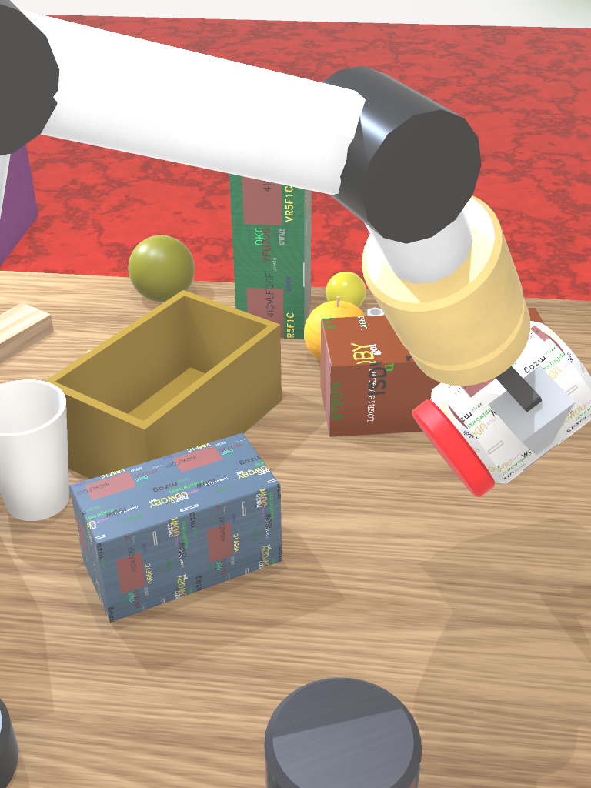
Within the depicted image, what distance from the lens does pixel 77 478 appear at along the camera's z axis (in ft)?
2.55

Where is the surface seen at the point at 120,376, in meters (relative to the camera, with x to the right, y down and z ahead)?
(-0.146, -0.014, 0.813)

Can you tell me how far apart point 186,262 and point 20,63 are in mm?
621

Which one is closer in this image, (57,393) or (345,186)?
(345,186)

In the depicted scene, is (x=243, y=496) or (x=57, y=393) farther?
(x=57, y=393)

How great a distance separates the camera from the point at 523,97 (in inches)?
157.42

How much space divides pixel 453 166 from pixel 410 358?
0.39m

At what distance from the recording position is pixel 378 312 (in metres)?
0.97

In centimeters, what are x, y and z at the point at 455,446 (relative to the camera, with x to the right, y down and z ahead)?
(9.6, 3.2, 58.8)

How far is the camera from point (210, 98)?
0.37 meters

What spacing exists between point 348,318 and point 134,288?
288 millimetres

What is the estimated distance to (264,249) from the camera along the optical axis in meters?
0.89

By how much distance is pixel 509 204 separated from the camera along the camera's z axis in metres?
3.18

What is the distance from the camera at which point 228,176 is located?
11.058 feet

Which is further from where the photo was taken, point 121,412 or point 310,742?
point 121,412

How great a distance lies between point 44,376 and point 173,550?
31.1cm

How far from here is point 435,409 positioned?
0.60 meters

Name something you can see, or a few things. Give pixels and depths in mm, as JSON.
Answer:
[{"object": "box", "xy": [178, 525], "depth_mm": 635}, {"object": "ball", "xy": [346, 288], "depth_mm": 952}]
